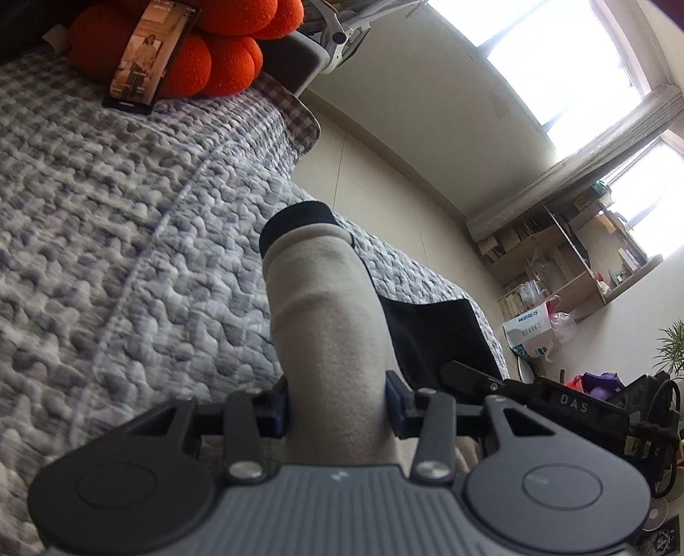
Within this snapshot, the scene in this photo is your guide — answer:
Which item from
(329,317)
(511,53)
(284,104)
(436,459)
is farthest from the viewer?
(511,53)

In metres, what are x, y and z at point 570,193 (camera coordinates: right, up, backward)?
(1.975, 0.916, -2.083)

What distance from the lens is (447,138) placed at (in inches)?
81.65

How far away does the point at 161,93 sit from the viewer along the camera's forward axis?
32.2 centimetres

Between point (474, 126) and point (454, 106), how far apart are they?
0.22 meters

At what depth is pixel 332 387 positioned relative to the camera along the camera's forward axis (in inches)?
4.51

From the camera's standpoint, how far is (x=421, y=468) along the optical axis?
6.3 cm

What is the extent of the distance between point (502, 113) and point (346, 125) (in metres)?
1.19

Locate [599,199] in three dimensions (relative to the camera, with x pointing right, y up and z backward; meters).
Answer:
(2.231, 0.872, -1.947)

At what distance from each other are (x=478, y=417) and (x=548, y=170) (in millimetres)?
2727

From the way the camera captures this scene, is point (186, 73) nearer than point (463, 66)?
Yes

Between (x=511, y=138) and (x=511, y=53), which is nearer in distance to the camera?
(x=511, y=53)

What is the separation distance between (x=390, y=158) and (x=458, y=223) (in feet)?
2.71

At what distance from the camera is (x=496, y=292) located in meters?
2.29

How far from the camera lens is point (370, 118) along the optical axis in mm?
2029

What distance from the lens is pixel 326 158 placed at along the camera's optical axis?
1.59 metres

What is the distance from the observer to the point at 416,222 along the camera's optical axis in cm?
190.7
